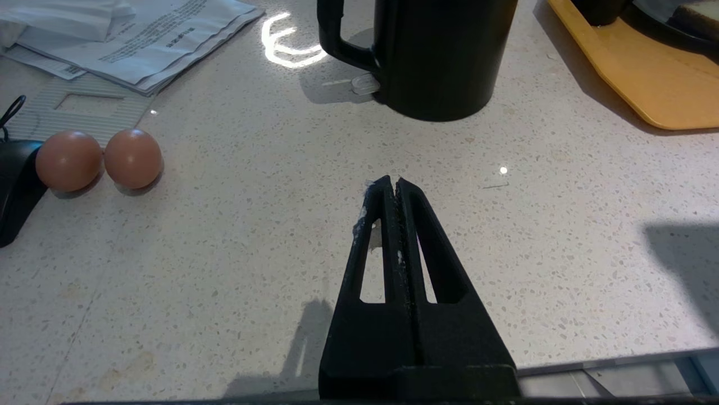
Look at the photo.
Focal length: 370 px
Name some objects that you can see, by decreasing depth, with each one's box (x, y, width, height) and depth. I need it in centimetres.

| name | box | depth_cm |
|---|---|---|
| white paper sheet | [18, 0, 238, 85] | 45.6 |
| white paper sheet | [3, 45, 83, 35] | 42.7 |
| yellow tray | [549, 0, 170, 130] | 40.7 |
| white paper sheet | [135, 9, 128, 83] | 40.4 |
| black mug | [317, 0, 200, 121] | 33.5 |
| brown egg | [104, 129, 58, 60] | 32.2 |
| brown egg | [35, 130, 67, 62] | 31.9 |

